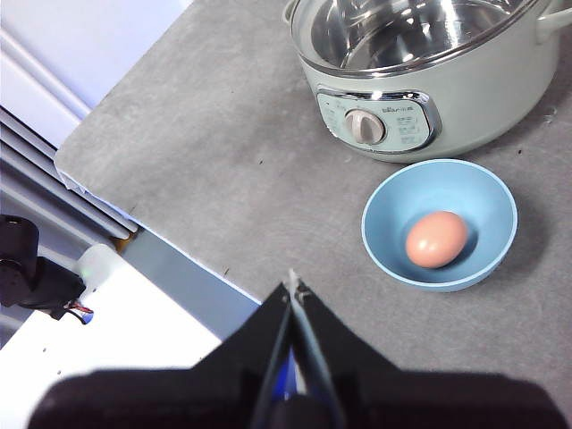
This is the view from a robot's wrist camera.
How far from the steamer located at 500,117 is point 21,115?
A. 146.4 cm B. 240.5 cm
A
Relative to point 176,56, how far back does point 40,138 sit?
A. 31.7 cm B. 59.9 cm C. 16.8 cm D. 8.9 cm
B
Measure how far point 40,138 and point 214,192 are from each other.
A. 34.8 cm B. 116.7 cm C. 63.7 cm
B
How much distance lies between point 149,59 and point 176,56, point to point?
A. 8.0 cm B. 77.5 cm C. 36.4 cm D. 17.1 cm
A
Order the steamer located at 500,117 and point 149,59 by distance to the camera: which is closest?
A. the steamer located at 500,117 B. point 149,59
A
Point 325,330 and point 180,17: distance?
A. 189.9 cm B. 24.2 cm C. 48.0 cm D. 95.5 cm
D
Does point 214,192 or point 21,115 sit farther from the camera?
A. point 214,192 B. point 21,115
B
